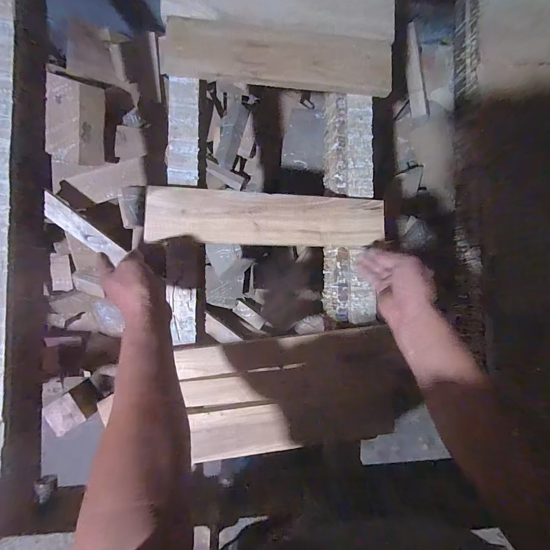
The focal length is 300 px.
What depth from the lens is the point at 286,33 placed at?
1.746 feet

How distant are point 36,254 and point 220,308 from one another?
2.001 feet

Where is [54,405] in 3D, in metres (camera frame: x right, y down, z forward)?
(-0.756, 0.447, 1.020)

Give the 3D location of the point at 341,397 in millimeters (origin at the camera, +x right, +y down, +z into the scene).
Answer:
(136, 250, 607)

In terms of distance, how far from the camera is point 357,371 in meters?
0.614

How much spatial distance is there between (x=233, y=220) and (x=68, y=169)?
2.497 ft

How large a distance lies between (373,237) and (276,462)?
1.485ft

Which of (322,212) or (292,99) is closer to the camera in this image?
(322,212)

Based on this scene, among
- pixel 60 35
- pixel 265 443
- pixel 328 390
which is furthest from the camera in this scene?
pixel 60 35

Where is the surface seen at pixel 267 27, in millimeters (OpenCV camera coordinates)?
(-13, -442, 530)

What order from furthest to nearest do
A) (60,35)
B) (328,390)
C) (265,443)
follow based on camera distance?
1. (60,35)
2. (328,390)
3. (265,443)

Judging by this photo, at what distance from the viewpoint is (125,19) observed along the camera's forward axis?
884 mm

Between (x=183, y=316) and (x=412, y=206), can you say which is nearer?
(x=183, y=316)

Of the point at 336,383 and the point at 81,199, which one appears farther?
the point at 81,199

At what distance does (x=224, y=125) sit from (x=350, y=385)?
2.904 ft

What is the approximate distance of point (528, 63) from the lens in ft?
1.919

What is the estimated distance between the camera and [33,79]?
553 mm

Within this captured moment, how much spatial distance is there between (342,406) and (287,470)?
6.15 inches

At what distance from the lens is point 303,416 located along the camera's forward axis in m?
0.593

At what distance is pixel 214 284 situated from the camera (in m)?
1.058

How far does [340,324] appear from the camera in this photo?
0.584 meters

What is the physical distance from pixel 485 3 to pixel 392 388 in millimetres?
790

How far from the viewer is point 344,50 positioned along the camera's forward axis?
1.761ft
